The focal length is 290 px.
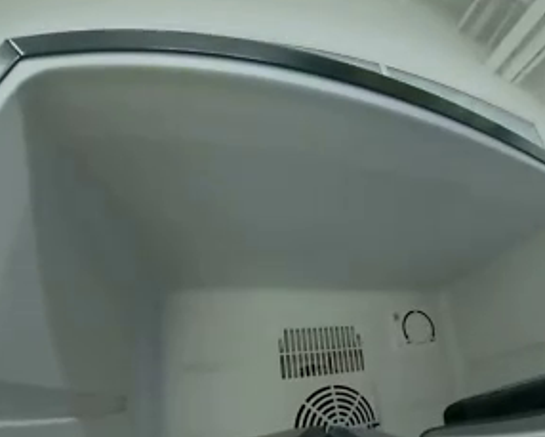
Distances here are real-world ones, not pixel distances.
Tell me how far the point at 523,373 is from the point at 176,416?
31.8 cm

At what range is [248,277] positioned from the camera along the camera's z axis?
0.240 m

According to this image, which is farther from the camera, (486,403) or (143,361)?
(143,361)

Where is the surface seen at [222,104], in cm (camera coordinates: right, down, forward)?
(-2.0, -4.5, 11.4)

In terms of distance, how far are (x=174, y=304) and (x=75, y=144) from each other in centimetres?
15.9

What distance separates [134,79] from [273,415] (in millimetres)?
241

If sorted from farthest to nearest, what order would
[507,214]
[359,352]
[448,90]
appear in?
[448,90]
[359,352]
[507,214]

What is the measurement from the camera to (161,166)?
137 mm

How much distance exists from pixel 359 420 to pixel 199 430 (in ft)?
0.463

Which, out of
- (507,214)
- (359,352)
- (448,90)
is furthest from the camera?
(448,90)

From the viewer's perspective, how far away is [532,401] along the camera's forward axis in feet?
0.329

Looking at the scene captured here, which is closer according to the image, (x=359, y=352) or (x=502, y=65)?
(x=359, y=352)

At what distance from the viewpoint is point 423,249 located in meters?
0.211

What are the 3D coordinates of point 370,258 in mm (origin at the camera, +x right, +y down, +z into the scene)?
(79, 31, 222)

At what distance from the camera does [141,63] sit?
9.9cm

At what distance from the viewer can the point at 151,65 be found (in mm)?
100

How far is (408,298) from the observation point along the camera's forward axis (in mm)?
287

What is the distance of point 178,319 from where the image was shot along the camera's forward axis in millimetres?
239

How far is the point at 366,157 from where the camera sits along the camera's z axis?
5.40 inches

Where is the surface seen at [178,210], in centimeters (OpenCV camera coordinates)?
(-5.3, -0.5, 16.2)

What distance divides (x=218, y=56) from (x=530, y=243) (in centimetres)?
27.5

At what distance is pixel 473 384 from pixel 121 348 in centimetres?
34.0

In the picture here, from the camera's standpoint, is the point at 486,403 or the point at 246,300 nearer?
the point at 486,403
